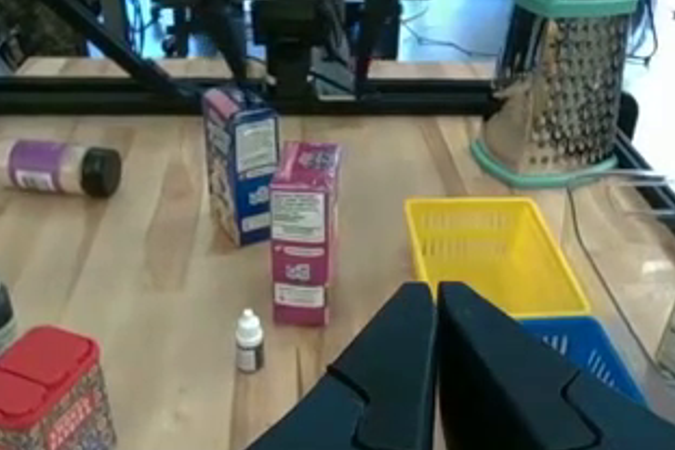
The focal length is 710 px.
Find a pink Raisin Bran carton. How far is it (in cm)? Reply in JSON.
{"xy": [310, 161], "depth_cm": 49.7}
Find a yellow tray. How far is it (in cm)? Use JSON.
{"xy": [483, 245], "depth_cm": 60.5}
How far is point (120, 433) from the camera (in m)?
0.438
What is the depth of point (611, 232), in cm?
67.1
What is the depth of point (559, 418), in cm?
6.4
